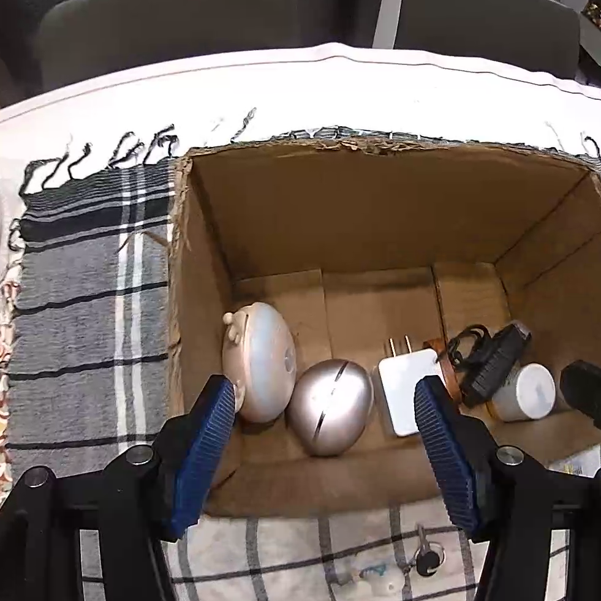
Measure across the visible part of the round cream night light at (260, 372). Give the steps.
True size ~ 7.0 cm
Edges: (260, 302), (260, 424)
Apparent size = 424 - 302 = 122 px
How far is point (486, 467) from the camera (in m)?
0.072
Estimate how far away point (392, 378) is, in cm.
24.7
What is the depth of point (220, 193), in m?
0.179
